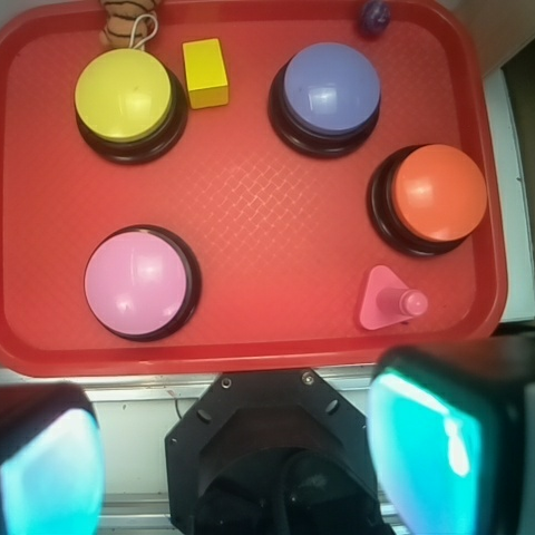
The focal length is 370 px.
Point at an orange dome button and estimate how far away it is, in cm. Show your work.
Location: (439, 184)
Endpoints: (439, 145), (439, 241)
Span in pixels = 241 - 145 = 96 px
Actual span ~ 6.8 cm
Distance from the camera = focal length * actual span / span in pixels = 370 * 6.8 / 96 = 26.2 cm
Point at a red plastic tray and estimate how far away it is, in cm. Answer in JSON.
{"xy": [273, 220], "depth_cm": 28.5}
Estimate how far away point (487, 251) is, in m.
0.28
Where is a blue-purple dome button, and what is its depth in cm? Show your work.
Location: (332, 84)
Endpoints: (284, 89), (380, 89)
Span in pixels = 380 - 284 = 96 px
Actual span ~ 7.1 cm
Distance from the camera = focal length * actual span / span in pixels = 370 * 7.1 / 96 = 27.4 cm
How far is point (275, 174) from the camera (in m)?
0.29
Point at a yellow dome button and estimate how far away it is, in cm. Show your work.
Location: (122, 91)
Endpoints: (75, 95), (171, 95)
Span in pixels = 171 - 75 = 96 px
Actual span ~ 6.8 cm
Distance from the camera = focal length * actual span / span in pixels = 370 * 6.8 / 96 = 26.2 cm
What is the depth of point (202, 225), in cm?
28.3
